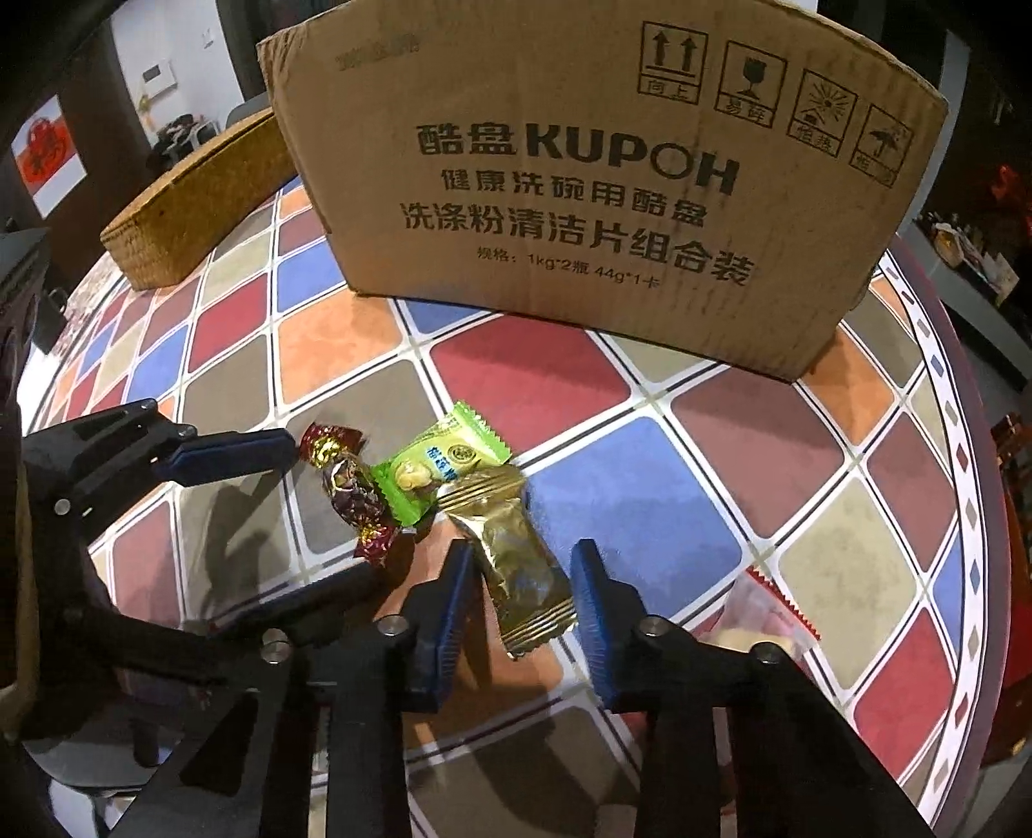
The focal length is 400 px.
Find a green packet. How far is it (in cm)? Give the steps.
Position in the image: (460, 443)
Endpoints: (388, 504), (488, 426)
Size in pixels = sqrt((488 - 388)^2 + (504 - 426)^2) = 127 px
Real size: about 4.4 cm
Depth = focal length * real size / size in pixels = 400 * 4.4 / 127 = 13.9 cm
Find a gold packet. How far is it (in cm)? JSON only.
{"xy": [528, 586], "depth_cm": 11.3}
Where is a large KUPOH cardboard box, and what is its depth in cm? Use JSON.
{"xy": [700, 176], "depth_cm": 8.8}
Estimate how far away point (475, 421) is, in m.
0.140
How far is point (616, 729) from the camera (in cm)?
9.8
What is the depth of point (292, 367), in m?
0.173
